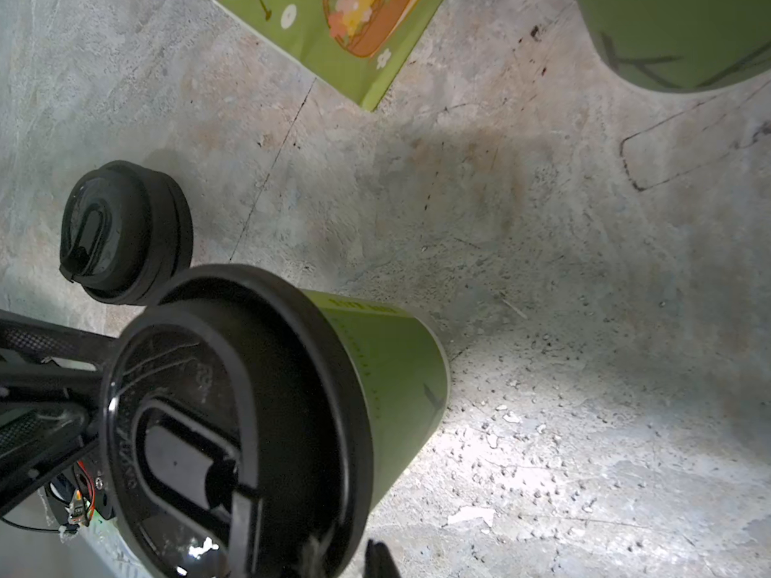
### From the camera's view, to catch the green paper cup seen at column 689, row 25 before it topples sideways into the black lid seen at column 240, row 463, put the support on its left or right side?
Left.

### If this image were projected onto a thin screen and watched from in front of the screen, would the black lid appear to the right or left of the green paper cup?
Left.

